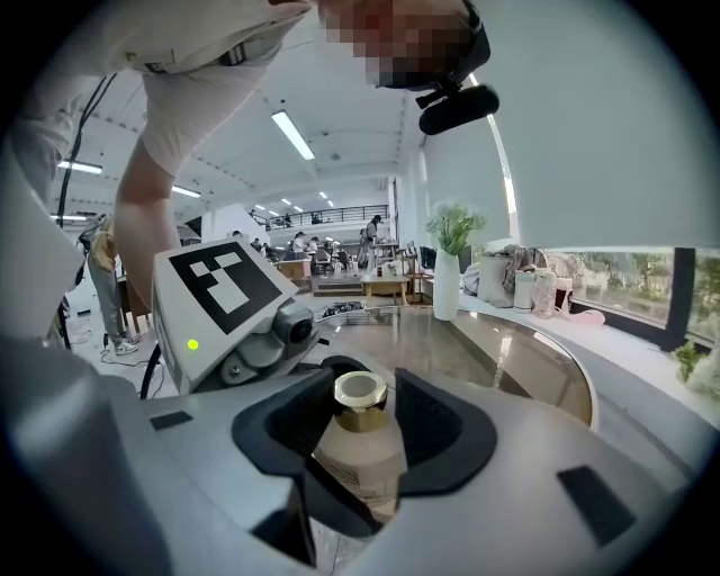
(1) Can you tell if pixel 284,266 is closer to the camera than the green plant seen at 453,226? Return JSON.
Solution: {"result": false}
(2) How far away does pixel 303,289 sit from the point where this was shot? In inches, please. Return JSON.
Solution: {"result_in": 153.4}
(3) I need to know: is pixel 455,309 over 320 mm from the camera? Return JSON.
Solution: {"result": true}
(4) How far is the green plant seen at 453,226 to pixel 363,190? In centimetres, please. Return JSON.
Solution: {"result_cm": 478.1}
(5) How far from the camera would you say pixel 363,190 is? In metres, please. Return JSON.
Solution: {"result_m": 4.443}
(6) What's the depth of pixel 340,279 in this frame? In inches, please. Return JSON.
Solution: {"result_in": 169.7}
